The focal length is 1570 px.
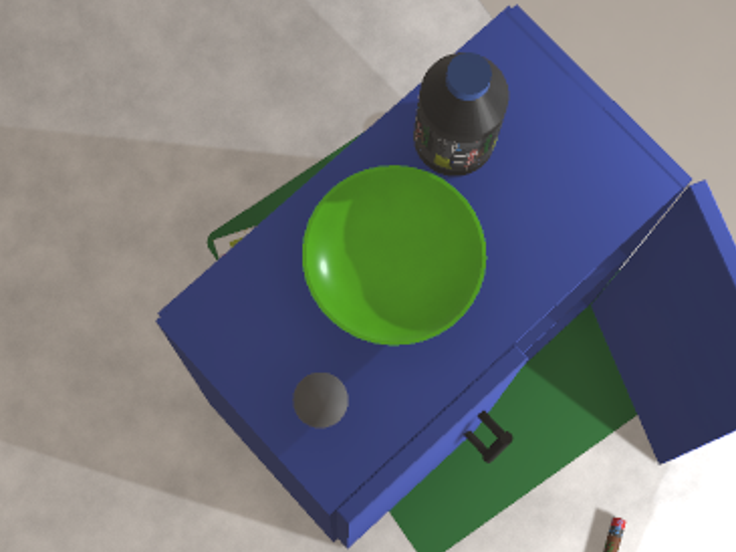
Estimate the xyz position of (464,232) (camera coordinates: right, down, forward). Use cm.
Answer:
(7.2, -3.2, 116.9)

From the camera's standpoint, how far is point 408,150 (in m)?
1.20

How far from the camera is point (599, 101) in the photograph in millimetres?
1207

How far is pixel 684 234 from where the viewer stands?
125.3 centimetres

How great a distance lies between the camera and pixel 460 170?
117.7 centimetres

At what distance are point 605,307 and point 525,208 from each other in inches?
17.49

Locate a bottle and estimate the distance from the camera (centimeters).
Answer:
[460, 113], 107.9 centimeters

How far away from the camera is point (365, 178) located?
1.17 m

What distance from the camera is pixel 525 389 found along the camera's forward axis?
1656 millimetres

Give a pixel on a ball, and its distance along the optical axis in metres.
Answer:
(319,399), 1.118 metres

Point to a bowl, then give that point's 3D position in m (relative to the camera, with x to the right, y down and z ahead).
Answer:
[394,254], at (0.020, -0.016, 1.177)

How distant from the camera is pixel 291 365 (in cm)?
116.3

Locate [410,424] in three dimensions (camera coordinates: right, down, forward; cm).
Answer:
(3.1, 10.8, 115.5)

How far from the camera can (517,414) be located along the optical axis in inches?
65.01
